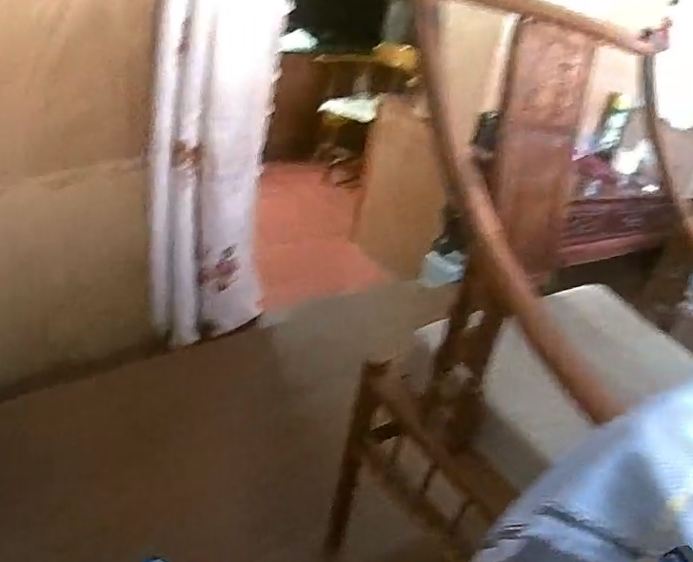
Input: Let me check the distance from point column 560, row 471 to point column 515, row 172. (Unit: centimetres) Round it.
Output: 63 cm
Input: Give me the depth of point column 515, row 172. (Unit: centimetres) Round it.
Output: 81 cm
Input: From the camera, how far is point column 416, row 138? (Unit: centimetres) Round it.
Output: 218 cm
